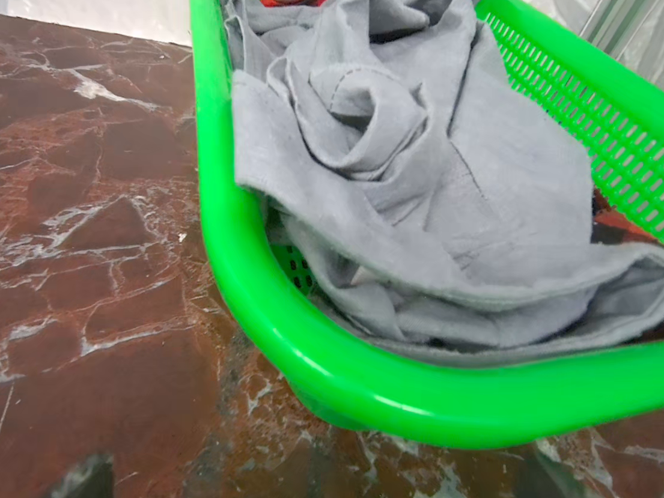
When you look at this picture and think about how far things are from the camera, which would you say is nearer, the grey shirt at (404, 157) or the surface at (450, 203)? the grey shirt at (404, 157)
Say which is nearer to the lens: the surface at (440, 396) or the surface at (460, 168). the surface at (440, 396)
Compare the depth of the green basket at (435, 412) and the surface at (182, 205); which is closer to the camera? the green basket at (435, 412)
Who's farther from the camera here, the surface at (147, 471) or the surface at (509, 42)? the surface at (509, 42)
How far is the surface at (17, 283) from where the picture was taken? approx. 18.8 cm
